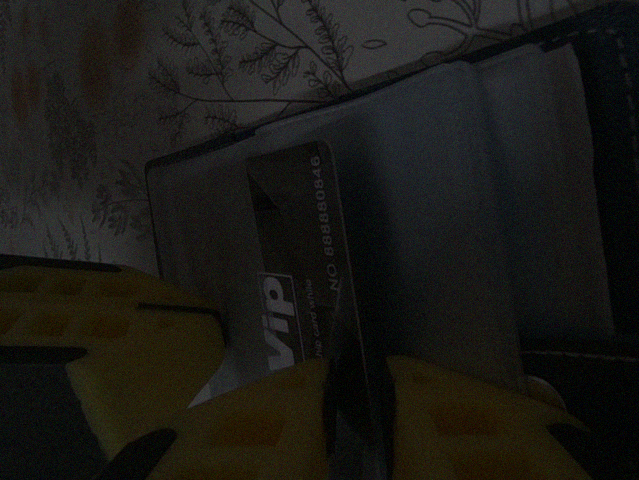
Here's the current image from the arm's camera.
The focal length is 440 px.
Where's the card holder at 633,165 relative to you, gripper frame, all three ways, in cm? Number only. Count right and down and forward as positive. 3.9, -5.1, -1.0
